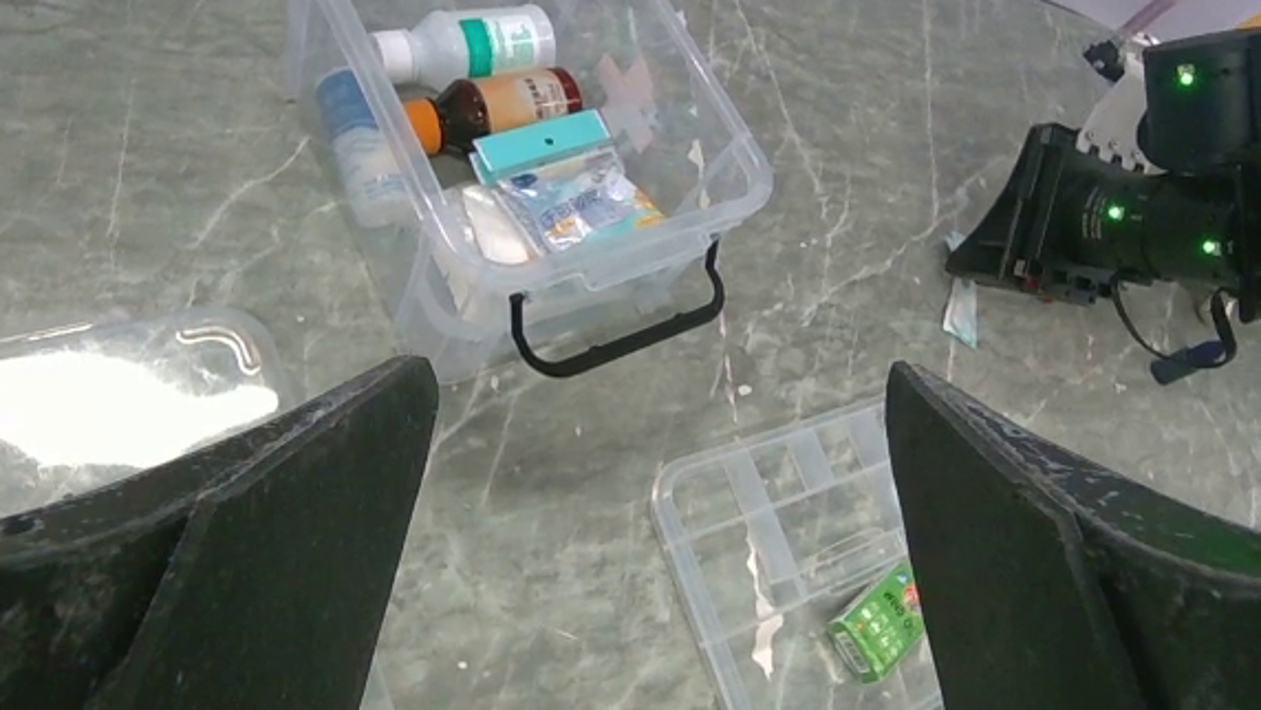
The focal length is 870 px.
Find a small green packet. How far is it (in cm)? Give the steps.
Location: (876, 620)
Opposite edges: (858, 595), (909, 650)
Apparent span = sqrt((909 - 858)^2 + (650 - 595)^2) = 75 px
True span: about 3.7 cm
Distance = focal length * true span / apparent span = 870 * 3.7 / 75 = 42.9 cm
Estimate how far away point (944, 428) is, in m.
0.115
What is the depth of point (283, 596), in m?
0.097
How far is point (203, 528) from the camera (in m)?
0.081
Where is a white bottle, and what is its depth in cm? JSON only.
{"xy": [464, 40], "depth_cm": 47.0}
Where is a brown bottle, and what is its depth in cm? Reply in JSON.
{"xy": [499, 104], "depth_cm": 45.8}
